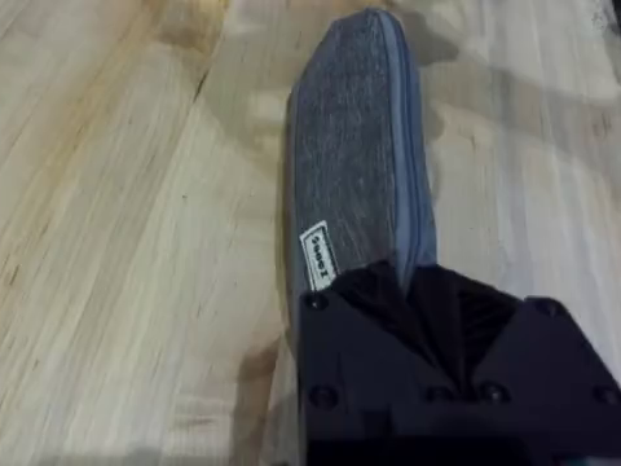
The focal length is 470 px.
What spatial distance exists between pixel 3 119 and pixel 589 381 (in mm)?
325

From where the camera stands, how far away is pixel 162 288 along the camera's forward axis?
0.258 metres

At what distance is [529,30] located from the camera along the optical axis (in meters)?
0.468

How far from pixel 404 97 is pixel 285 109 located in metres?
0.124

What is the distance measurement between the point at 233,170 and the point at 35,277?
0.132 m

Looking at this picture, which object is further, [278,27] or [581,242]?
[278,27]

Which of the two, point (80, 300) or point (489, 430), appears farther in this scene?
point (80, 300)

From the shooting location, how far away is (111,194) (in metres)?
0.277

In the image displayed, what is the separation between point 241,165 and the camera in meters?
0.310

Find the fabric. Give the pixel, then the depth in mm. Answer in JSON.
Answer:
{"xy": [356, 168], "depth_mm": 234}

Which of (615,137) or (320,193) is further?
(615,137)

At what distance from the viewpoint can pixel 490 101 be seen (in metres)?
0.402

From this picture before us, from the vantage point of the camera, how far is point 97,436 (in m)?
0.216

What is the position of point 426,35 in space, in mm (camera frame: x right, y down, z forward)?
(102, -175, 426)

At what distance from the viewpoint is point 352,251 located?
229mm

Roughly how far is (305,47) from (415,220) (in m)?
0.225

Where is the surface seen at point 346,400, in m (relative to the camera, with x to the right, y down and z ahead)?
(0.008, 0.036, 0.102)

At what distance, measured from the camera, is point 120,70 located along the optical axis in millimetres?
325
